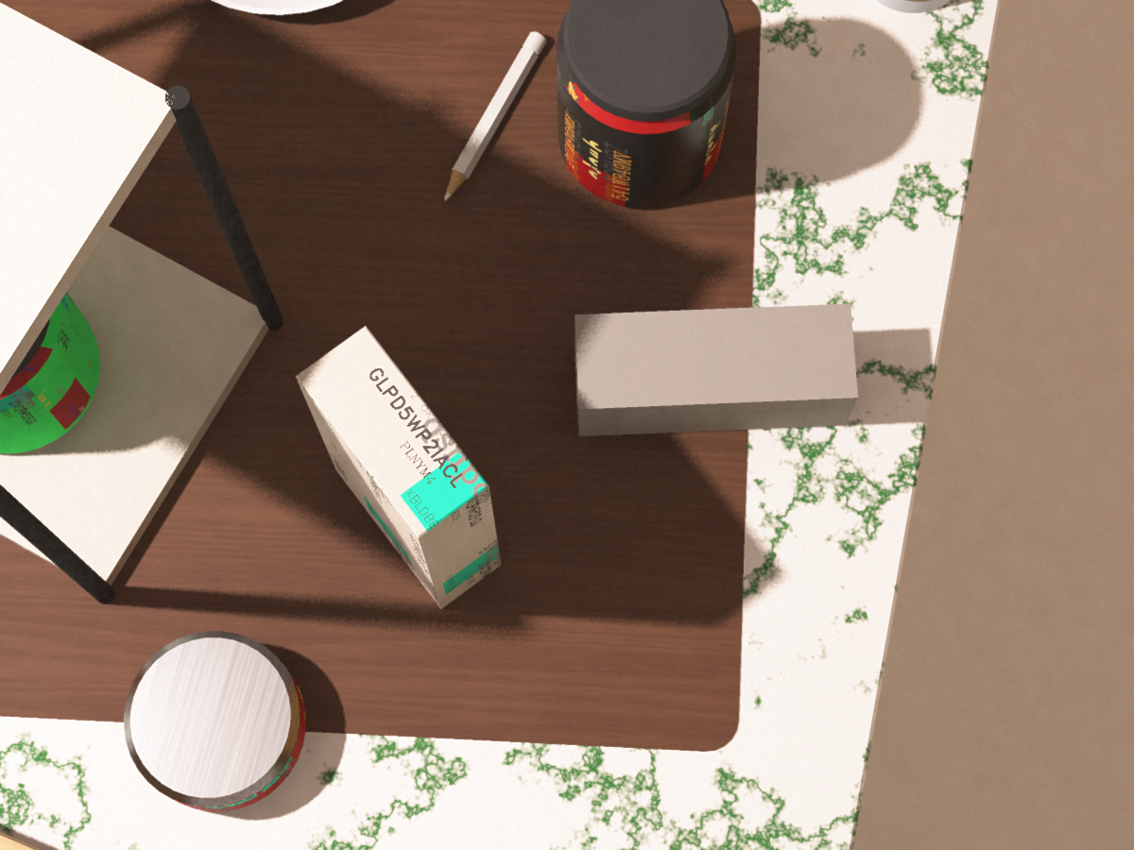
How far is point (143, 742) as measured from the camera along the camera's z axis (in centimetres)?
110.1

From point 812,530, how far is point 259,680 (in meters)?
0.286

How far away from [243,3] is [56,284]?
37.1cm

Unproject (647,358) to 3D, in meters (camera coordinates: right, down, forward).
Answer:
(0.040, -0.033, 1.127)

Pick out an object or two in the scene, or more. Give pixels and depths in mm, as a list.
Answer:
- pencil [495,110]: 1208 mm
- can [214,721]: 1104 mm

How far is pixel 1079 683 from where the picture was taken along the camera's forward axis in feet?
6.329

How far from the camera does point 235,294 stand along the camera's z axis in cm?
119.3

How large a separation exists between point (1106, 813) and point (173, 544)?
1.017 m

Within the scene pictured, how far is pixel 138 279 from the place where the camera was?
3.876 feet

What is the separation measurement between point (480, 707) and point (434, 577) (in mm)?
99

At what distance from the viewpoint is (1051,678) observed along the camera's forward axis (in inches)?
75.99

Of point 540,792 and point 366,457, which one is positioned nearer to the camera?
point 366,457

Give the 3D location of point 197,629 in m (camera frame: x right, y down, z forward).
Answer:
(-0.185, 0.102, 1.150)

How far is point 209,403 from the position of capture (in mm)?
1165

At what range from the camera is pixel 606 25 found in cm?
108.9

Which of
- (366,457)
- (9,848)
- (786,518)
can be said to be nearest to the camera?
(366,457)

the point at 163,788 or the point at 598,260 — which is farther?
the point at 598,260

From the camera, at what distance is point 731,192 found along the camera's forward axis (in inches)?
47.51
